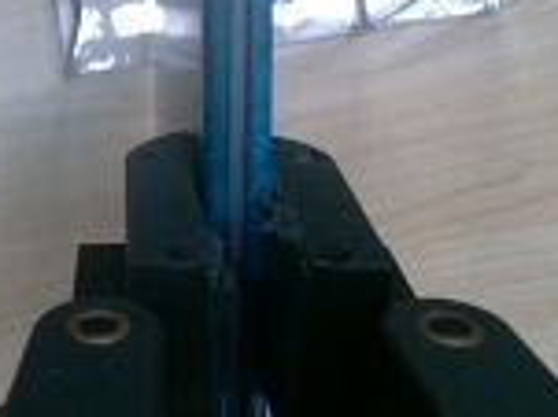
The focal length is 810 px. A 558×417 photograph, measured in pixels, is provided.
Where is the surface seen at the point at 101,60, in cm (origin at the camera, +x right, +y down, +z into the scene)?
(-8.9, -7.4, 39.3)

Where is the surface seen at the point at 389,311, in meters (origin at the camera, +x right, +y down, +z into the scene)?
(0.011, 0.010, 0.083)

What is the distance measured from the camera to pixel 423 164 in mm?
446

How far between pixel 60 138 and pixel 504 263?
0.813ft

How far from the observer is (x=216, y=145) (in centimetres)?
10.1

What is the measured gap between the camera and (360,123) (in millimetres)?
435

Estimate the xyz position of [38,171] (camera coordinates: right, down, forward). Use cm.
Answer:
(-12.0, -1.8, 38.6)

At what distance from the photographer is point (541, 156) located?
0.47m

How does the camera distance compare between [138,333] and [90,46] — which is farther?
[90,46]

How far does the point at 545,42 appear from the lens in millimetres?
466

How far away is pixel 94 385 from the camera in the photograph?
0.07 metres

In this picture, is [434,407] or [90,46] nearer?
[434,407]

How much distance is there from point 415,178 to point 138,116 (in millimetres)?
152

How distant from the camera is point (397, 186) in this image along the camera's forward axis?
442mm

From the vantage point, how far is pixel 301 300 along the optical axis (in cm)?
8.5

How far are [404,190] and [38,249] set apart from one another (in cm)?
19.5

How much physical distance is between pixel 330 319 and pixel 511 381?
0.02 m

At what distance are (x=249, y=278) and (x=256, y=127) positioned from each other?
0.02 m

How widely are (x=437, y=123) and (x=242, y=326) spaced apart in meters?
0.37

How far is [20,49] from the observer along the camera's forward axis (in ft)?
1.25
